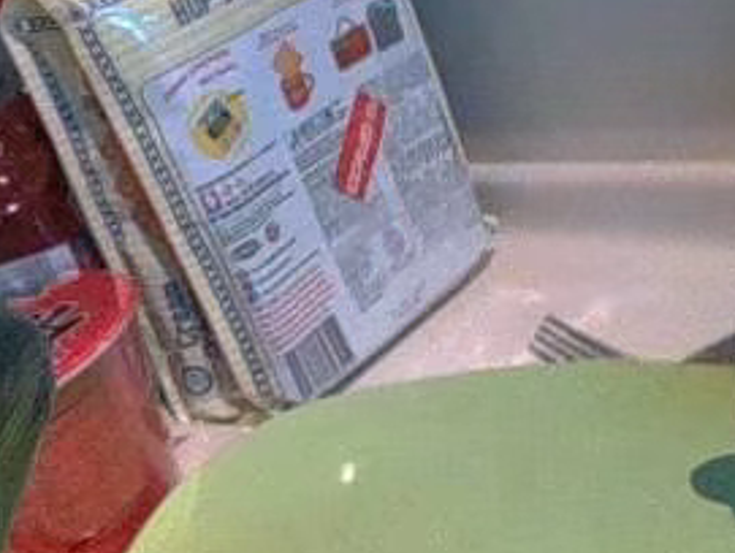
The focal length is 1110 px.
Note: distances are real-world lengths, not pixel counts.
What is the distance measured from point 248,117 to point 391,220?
3.22 inches

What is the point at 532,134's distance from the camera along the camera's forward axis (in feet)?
1.618

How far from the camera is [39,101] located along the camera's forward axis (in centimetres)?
41.8

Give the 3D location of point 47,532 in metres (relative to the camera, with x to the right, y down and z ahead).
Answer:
(-0.104, 0.083, 0.353)

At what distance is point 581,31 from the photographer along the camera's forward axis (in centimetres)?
44.4

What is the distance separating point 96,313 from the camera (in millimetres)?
378

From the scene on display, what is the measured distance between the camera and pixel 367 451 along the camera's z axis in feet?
1.203

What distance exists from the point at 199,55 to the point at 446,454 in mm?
164

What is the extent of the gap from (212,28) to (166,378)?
156 millimetres

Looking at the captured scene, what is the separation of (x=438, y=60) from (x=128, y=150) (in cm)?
17.0

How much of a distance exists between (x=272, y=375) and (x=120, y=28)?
14.1 centimetres

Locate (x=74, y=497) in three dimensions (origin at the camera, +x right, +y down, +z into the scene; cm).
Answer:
(-9.6, 7.2, 35.5)

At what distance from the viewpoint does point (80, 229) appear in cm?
44.4

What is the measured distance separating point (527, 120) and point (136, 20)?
0.621 ft

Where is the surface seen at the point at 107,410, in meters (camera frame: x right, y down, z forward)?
(-0.086, 0.044, 0.358)

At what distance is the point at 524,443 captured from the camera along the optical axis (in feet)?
1.118

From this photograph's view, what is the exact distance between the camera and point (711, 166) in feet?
1.418

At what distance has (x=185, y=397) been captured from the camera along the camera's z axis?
464 mm
